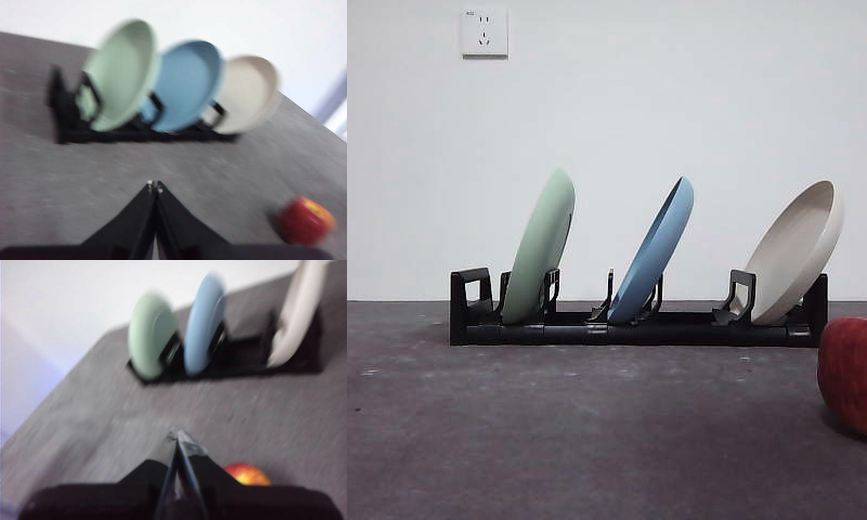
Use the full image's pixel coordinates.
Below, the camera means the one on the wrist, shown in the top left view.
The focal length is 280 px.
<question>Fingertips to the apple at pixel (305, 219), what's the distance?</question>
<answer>Approximately 14.7 inches.</answer>
